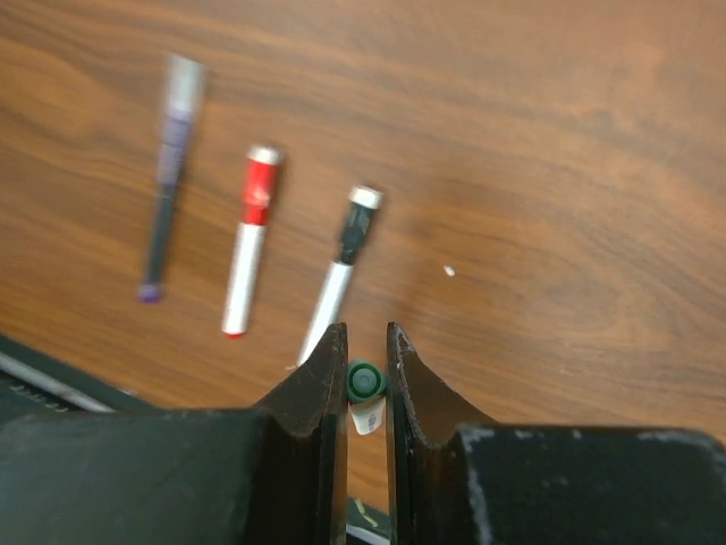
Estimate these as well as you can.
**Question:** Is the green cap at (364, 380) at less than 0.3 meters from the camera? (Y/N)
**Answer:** Y

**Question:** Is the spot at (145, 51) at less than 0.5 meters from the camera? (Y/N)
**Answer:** Y

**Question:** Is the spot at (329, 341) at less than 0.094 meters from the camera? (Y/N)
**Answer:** N

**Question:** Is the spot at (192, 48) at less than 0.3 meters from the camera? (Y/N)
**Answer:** Y

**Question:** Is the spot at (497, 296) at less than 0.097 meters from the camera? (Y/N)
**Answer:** N

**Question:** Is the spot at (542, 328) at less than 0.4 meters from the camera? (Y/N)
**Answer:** Y

